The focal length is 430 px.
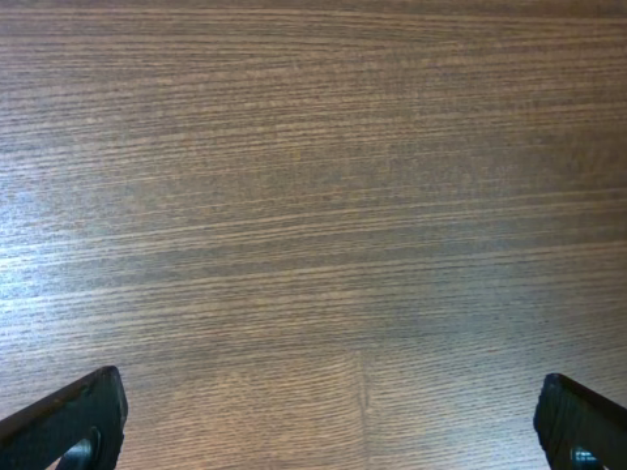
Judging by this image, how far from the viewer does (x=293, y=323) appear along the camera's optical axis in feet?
0.687

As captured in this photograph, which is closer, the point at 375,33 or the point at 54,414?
the point at 54,414

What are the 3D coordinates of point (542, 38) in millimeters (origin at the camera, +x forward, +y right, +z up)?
(213, 120, 103)

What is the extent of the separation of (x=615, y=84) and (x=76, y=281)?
0.292 metres

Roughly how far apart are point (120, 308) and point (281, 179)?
0.097 meters

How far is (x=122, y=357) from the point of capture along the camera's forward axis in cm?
20.5

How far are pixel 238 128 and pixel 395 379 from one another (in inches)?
5.78

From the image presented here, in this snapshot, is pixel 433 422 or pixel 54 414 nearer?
pixel 54 414

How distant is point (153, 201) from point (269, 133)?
0.064 meters

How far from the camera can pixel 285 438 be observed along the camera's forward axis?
0.211 m

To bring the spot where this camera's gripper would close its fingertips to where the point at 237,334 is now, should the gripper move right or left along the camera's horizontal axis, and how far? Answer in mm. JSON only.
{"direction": "left", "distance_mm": 42}

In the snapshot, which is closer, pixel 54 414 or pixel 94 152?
pixel 54 414

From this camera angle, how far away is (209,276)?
0.206m

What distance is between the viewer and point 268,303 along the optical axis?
208mm

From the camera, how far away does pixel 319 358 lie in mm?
211

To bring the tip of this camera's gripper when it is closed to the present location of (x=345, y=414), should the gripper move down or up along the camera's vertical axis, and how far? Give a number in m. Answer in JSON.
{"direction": "down", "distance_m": 0.056}

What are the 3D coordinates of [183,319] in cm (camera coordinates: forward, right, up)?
(20.6, -6.2, -4.0)

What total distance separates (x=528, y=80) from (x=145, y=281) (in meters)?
0.217

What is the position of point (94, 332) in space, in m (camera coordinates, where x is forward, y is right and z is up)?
(0.204, -0.102, -0.046)

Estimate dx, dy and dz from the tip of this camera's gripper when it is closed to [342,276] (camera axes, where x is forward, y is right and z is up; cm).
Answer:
(11.5, 0.9, 1.4)

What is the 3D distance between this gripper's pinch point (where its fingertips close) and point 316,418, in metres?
0.130

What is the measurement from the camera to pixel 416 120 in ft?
0.690

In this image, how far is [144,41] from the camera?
20.2 cm

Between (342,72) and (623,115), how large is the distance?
0.154 m

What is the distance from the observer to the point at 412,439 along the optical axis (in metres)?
0.215
